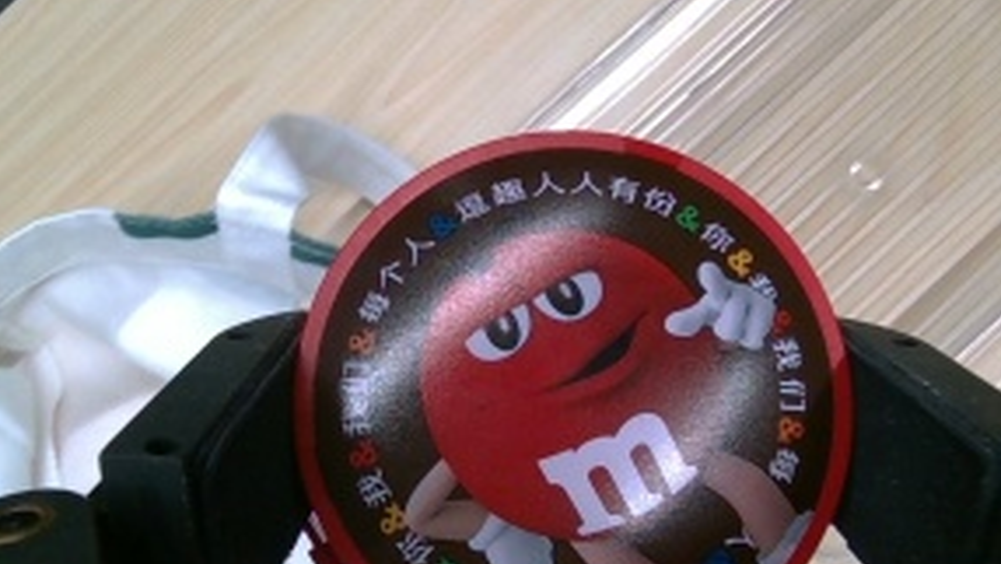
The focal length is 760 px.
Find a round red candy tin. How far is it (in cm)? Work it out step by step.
Pixel: (572, 376)
Edges: (299, 409), (848, 409)
Size in pixels = 848 - 299 = 549 px
True size ~ 6.6 cm
Depth = focal length * true size / size in pixels = 760 * 6.6 / 549 = 9.1 cm
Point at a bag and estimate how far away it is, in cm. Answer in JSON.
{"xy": [22, 359], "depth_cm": 28.4}
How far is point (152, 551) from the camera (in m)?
0.071
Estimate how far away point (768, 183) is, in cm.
30.0
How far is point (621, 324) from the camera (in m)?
0.089
